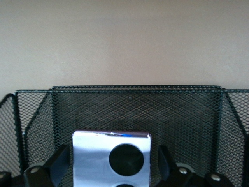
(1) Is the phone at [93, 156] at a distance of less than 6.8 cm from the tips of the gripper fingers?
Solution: Yep.
